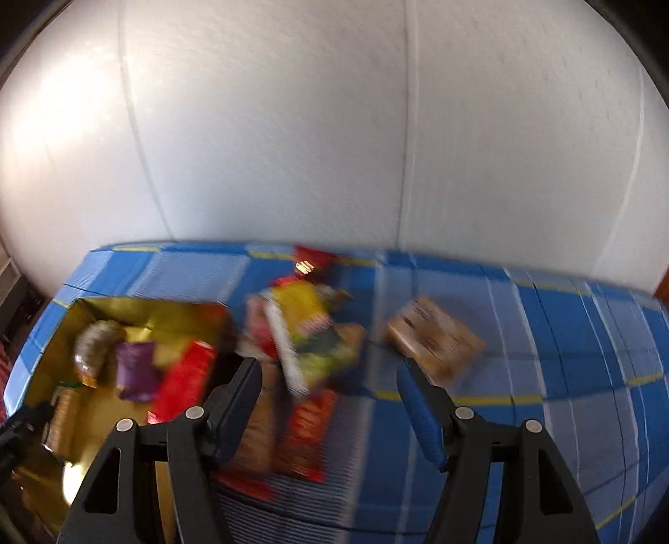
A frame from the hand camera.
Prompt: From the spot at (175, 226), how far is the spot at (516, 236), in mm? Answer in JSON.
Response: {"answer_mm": 533}

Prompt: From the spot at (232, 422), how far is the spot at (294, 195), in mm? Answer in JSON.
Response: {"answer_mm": 290}

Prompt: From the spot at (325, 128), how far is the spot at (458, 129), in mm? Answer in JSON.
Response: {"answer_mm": 147}

